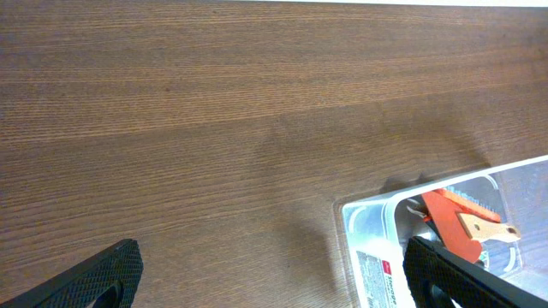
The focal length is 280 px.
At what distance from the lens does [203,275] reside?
0.918ft

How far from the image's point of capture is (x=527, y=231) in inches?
17.27

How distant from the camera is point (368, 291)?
0.980 feet

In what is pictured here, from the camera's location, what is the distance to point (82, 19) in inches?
10.96

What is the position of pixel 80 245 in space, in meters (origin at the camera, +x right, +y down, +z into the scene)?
(-0.177, 0.083, 0.251)

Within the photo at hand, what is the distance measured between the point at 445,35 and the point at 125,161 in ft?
1.640

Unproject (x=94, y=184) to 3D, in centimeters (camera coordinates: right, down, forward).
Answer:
(-17.1, 2.8, 26.1)

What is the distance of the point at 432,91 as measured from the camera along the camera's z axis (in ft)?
1.373

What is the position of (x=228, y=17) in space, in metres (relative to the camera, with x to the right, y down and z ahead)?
(-0.056, -0.164, 0.329)

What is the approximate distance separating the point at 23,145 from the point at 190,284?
0.656 ft

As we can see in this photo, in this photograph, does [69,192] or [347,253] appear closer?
[69,192]

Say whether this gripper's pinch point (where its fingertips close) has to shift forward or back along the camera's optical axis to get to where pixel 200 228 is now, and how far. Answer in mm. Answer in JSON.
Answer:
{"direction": "forward", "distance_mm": 190}

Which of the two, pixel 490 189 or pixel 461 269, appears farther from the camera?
pixel 490 189

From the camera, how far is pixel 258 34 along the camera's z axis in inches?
13.33

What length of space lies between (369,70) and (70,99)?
1.165 feet

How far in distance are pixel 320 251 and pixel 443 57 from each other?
14.21 inches

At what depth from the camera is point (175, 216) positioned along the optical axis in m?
0.280

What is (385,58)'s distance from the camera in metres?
0.398

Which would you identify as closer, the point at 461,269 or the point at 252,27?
the point at 461,269

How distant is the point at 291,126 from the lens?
1.098ft

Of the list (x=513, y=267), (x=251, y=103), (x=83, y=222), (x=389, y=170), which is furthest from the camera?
(x=513, y=267)

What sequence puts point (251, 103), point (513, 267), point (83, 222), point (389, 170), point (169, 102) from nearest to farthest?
point (83, 222) → point (169, 102) → point (251, 103) → point (389, 170) → point (513, 267)

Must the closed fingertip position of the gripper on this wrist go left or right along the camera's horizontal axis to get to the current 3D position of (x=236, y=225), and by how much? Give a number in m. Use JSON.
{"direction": "left", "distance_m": 0.040}

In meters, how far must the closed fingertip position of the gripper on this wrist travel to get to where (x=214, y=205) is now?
0.209

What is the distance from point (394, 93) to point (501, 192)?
24.1cm

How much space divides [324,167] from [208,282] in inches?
7.14

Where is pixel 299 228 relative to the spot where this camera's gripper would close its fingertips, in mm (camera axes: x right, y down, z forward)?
(28, 50, 224)
